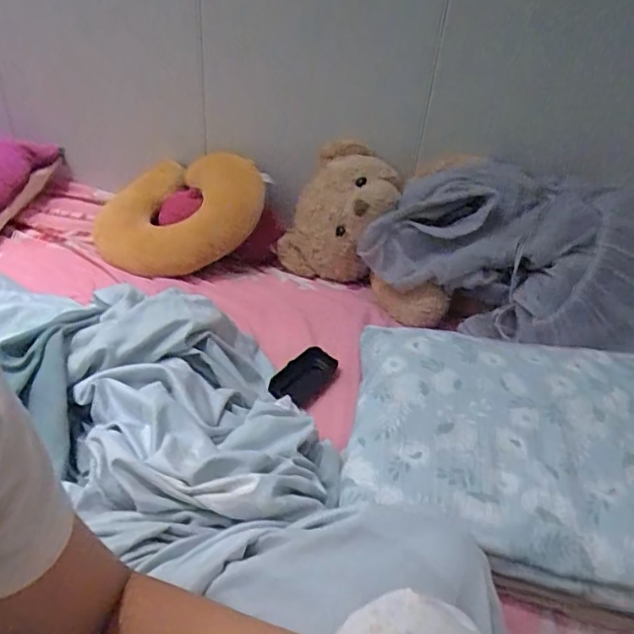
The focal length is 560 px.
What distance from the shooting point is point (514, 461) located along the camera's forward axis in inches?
22.26

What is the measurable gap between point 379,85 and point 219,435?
54.8cm

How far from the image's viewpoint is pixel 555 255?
0.793 meters

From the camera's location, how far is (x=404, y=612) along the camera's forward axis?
0.344m

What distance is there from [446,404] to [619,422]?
0.630 feet

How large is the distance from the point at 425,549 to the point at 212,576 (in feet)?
0.530

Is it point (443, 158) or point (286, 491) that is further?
point (443, 158)

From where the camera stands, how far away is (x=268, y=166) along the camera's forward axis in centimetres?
111.3

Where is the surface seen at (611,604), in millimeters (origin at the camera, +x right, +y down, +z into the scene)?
(273, 266, 515)

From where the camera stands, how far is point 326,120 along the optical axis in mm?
1000

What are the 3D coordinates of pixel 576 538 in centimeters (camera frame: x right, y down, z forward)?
(23.5, 20.1, 50.6)

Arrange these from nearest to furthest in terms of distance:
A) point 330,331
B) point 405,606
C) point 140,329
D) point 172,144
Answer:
point 405,606 → point 140,329 → point 330,331 → point 172,144

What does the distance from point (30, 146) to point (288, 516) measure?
1.011 metres

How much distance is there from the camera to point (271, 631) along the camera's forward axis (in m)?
0.299

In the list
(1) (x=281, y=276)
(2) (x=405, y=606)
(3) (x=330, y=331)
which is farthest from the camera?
(1) (x=281, y=276)

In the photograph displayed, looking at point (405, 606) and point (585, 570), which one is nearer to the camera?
point (405, 606)

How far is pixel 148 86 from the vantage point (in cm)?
126.1

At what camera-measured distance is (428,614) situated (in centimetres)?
34.0

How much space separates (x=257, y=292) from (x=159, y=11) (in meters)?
0.648

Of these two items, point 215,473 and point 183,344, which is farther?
point 183,344

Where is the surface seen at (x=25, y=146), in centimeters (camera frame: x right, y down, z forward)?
(-58.6, -34.3, 112.0)

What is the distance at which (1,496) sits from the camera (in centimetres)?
25.6

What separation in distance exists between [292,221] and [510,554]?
67.3 cm
